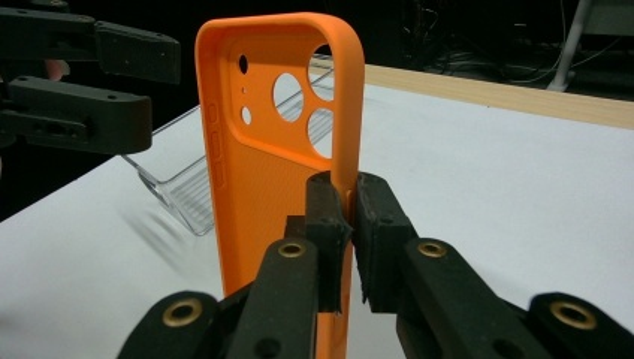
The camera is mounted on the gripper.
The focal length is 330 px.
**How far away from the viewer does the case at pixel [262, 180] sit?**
12.0 cm, roughly.

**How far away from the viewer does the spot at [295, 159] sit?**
10.2 cm, roughly.

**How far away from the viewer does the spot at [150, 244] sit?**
32.3 cm, roughly.

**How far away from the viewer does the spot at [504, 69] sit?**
163.8 cm, roughly.

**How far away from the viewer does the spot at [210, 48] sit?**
10.9 cm, roughly.

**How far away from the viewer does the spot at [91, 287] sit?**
29.4 cm, roughly.

